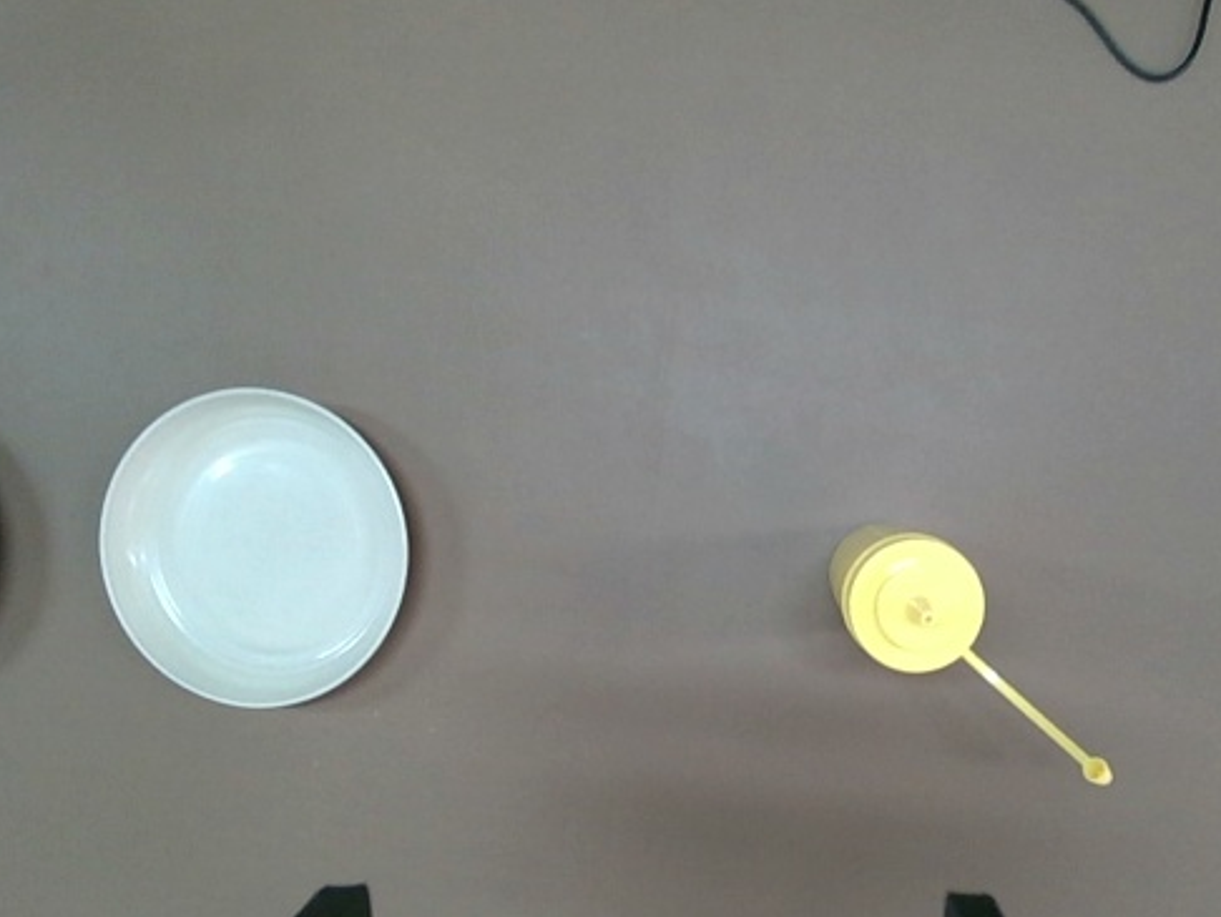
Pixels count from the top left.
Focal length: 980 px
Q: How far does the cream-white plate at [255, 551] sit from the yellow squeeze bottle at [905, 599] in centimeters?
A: 42.5 cm.
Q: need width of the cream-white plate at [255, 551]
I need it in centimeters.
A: 19.7 cm.
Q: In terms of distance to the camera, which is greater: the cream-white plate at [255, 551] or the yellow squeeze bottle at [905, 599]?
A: The cream-white plate.
